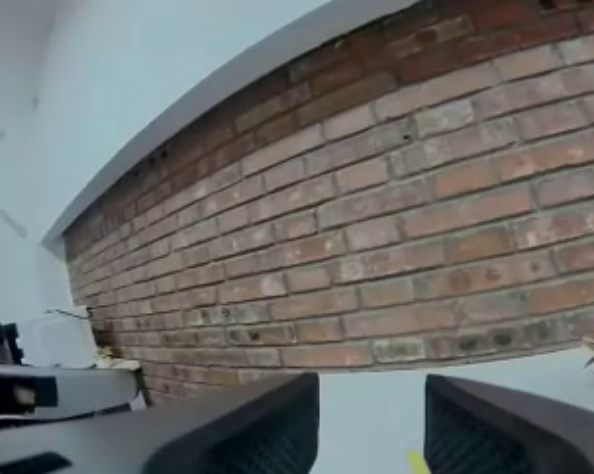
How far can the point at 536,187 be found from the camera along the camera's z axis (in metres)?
0.371

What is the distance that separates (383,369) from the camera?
0.541m

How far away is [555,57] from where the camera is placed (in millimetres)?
330

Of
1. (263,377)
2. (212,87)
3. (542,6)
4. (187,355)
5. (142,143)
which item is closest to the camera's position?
(542,6)

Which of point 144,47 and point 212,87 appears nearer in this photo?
point 212,87

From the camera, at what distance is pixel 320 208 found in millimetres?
609

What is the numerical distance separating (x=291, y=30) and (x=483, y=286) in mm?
581

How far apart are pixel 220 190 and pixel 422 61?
1.866 ft

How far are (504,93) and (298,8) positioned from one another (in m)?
0.396

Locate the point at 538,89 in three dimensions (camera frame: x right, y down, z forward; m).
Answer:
(0.389, -0.256, 0.356)

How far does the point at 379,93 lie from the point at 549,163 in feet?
1.117

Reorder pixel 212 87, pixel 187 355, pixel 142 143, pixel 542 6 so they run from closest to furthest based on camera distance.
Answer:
pixel 542 6, pixel 212 87, pixel 142 143, pixel 187 355

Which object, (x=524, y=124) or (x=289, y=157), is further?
(x=289, y=157)

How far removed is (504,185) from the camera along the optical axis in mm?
404

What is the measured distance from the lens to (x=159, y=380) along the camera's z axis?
1.047 m

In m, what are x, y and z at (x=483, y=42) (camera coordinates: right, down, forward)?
(0.316, -0.360, 0.402)

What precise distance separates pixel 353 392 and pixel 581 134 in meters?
0.601

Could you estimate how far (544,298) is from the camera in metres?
0.367

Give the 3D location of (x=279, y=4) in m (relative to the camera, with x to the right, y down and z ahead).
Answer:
(-0.054, -0.437, 0.485)

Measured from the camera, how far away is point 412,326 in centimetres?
50.4

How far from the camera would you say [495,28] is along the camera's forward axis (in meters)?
0.386

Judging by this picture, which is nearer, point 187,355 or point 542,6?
point 542,6

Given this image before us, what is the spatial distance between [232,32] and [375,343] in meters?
0.700
